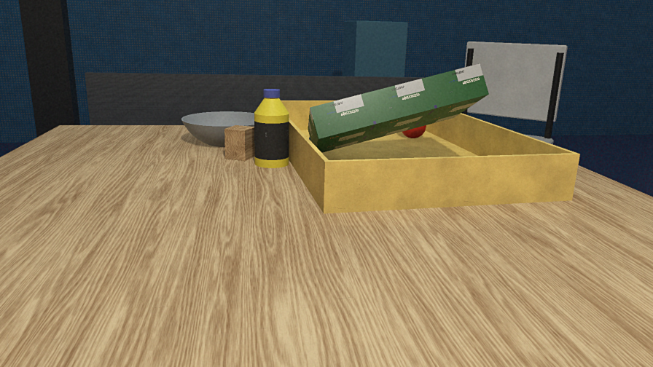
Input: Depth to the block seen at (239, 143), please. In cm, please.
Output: approximately 99 cm
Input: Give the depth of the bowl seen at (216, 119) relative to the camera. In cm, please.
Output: approximately 121 cm
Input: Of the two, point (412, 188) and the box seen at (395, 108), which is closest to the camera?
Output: point (412, 188)
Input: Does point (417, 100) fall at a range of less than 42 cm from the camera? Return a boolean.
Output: false
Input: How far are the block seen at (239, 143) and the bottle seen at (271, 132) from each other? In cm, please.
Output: approximately 9 cm
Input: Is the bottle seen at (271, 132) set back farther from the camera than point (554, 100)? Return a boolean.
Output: false
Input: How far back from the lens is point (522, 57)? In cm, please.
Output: approximately 225 cm
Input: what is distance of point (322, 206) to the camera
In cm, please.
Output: approximately 74 cm
